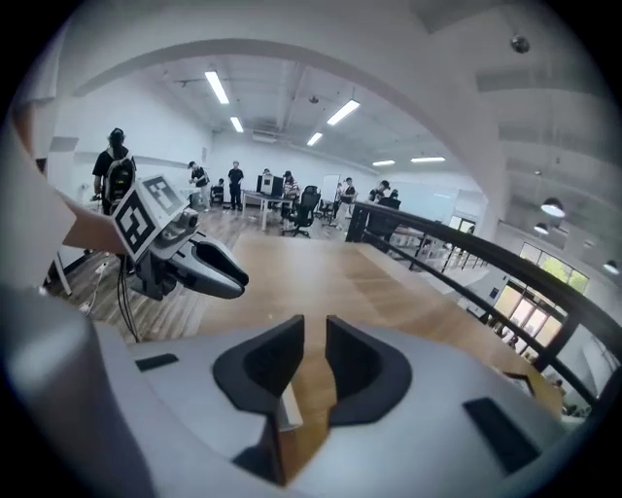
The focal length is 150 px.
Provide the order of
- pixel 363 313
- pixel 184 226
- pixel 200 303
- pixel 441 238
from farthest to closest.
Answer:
1. pixel 200 303
2. pixel 441 238
3. pixel 363 313
4. pixel 184 226

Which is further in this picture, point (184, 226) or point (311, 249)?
point (311, 249)

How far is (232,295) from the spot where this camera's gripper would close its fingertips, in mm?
123

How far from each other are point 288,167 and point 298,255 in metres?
5.974

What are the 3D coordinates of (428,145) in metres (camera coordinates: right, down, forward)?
(3.671, -3.161, 3.486)

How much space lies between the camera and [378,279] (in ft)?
1.786

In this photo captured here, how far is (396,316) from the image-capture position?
0.356 meters

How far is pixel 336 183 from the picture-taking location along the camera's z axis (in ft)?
14.702

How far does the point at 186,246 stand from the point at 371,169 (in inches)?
298.34

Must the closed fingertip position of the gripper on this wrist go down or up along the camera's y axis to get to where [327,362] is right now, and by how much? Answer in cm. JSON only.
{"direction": "down", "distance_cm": 16.0}

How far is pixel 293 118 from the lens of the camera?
3.926 meters

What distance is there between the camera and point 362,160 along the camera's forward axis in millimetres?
6027

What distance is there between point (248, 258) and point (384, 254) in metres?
0.761

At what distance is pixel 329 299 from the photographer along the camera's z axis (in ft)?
1.285

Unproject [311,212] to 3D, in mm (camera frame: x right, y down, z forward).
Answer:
(-64, -631, 2974)

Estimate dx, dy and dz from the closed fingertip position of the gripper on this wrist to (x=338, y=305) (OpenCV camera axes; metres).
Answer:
(0.072, 0.115, 0.264)

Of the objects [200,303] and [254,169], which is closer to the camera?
[200,303]

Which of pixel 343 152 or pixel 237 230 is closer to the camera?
pixel 237 230

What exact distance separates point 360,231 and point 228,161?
609.2 cm

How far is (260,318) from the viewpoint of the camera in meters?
0.283

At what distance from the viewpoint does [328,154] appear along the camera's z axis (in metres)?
5.701

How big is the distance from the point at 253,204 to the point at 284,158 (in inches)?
91.55

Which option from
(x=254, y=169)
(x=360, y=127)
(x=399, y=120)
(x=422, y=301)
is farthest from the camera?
(x=254, y=169)

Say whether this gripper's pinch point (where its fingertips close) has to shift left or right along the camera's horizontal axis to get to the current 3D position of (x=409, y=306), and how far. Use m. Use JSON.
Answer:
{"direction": "right", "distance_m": 0.314}

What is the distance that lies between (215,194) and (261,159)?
7.508ft

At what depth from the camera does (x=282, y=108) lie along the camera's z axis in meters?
3.347

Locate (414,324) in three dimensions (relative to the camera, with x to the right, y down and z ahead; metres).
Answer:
(0.278, 0.227, 0.330)
